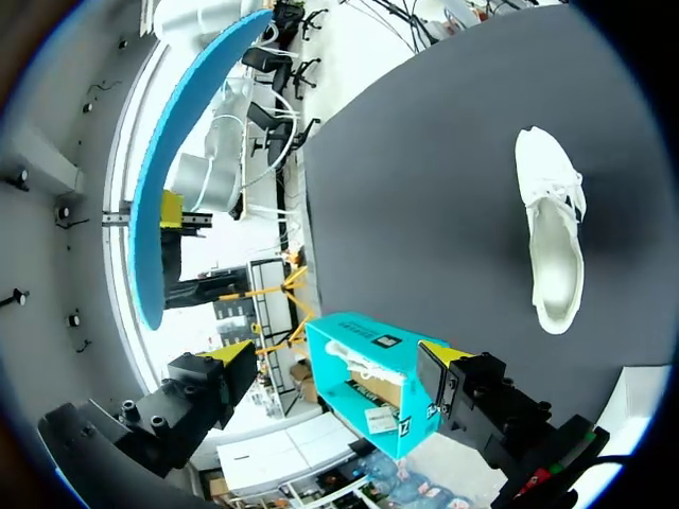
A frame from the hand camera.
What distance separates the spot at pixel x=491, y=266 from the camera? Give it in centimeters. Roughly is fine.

About 33 centimeters.

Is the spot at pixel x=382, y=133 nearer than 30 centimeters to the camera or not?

No.

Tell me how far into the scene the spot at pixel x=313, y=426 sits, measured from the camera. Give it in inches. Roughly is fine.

102 inches from the camera.

